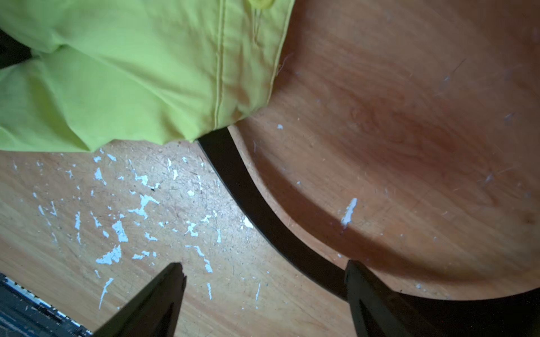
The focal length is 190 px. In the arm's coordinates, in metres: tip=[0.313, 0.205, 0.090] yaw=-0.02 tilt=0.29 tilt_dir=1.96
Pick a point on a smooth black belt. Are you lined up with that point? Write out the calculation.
Smooth black belt: pixel (254, 204)
Going straight down, the gripper lands at: (276, 208)
Error right in the image: about -0.018 m
Error up in the image: about 0.007 m
Image right, in the arm's axes = (cos(yaw), sin(yaw)) = (cos(-0.02), sin(-0.02)) = (1.000, -0.020)
Image up, in the arm's axes = (-sin(yaw), cos(yaw)) = (0.020, 1.000)
Move = error right * image right + error up * image up = -0.018 * (1.000, -0.020) + 0.007 * (0.020, 1.000) = (-0.018, 0.007) m
Target = tip + move = (0.313, 0.205) + (-0.018, 0.007) = (0.295, 0.212) m
Distance to move = sqrt((-0.018)^2 + 0.007^2) = 0.019 m
Lined up (within 0.02 m)? 0.019 < 0.02, so yes
